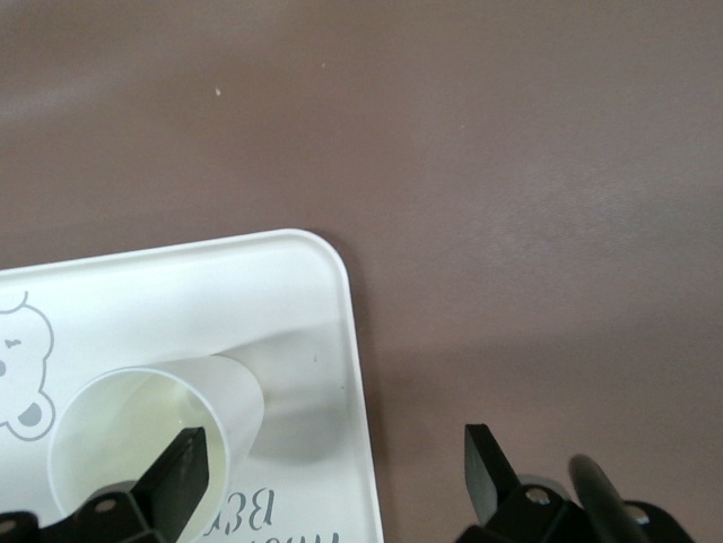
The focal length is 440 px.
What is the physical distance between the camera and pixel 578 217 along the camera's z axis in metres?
0.25

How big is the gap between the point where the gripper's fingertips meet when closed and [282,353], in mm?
98

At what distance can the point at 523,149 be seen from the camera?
0.25m

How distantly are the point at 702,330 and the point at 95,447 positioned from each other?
31.8 cm

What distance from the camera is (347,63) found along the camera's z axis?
256 mm

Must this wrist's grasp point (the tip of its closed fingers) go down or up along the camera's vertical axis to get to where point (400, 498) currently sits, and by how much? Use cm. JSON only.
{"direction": "down", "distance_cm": 7.1}

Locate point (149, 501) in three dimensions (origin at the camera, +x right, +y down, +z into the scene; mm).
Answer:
(-56, 59, 112)

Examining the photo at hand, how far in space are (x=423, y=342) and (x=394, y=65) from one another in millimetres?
162

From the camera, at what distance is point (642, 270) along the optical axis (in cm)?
24.4

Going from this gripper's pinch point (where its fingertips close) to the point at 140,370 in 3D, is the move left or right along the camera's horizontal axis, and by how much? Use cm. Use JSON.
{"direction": "left", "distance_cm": 8.4}

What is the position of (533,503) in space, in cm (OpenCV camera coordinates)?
(3.9, 5.3, 10.0)

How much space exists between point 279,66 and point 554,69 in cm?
15.9

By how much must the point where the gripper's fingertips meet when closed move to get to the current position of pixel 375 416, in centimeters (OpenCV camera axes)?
(1.7, 2.4, 9.0)

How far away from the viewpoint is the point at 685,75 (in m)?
0.24

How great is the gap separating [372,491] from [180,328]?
14.6cm

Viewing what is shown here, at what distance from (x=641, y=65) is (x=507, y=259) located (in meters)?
0.13

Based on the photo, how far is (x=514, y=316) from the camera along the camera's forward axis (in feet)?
0.82

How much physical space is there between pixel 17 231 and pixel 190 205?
0.367ft

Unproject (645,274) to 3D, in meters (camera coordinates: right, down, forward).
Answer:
(0.159, 0.001, 0.244)

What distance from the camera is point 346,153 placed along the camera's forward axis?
25.5 centimetres

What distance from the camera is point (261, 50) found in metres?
0.26

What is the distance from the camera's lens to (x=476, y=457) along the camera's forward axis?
13.1 centimetres
